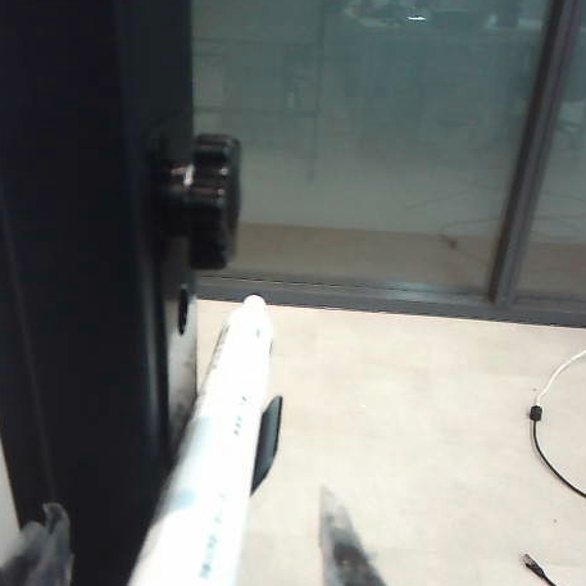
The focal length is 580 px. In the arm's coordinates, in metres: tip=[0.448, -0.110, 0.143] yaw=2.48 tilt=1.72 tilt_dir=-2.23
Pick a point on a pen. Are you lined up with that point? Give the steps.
Pen: at (216, 469)
Going straight down, the gripper lands at: (195, 527)
Error right in the image ≈ 0.003 m
Error up in the image ≈ 0.007 m
Image right, in the arm's axes = (cos(yaw), sin(yaw)) = (cos(2.48), sin(2.48)) = (-0.789, 0.614)
Image up, in the arm's axes = (-sin(yaw), cos(yaw)) = (-0.614, -0.789)
Move = error right × image right + error up × image up = 0.003 × (-0.789, 0.614) + 0.007 × (-0.614, -0.789) = (-0.007, -0.004) m
Target = tip + move = (0.448, -0.110) + (-0.007, -0.004) = (0.441, -0.114) m
Length of the move = √((-0.007)² + (-0.004)²) = 0.008 m
Lined up (within 0.02 m)? 0.008 < 0.02, so yes
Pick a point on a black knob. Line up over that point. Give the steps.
Black knob: at (203, 201)
Going straight down, the gripper lands at: (195, 527)
Error right in the image ≈ 0.000 m
Error up in the image ≈ 0.013 m
Image right, in the arm's axes = (cos(yaw), sin(yaw)) = (cos(2.48), sin(2.48)) = (-0.789, 0.614)
Image up, in the arm's axes = (-sin(yaw), cos(yaw)) = (-0.614, -0.789)
Move = error right × image right + error up × image up = 0.000 × (-0.789, 0.614) + 0.013 × (-0.614, -0.789) = (-0.008, -0.010) m
Target = tip + move = (0.448, -0.110) + (-0.008, -0.010) = (0.440, -0.120) m
Length of the move = √((-0.008)² + (-0.010)²) = 0.013 m
Lined up before the move (within 0.02 m)? 0.013 < 0.02, so yes
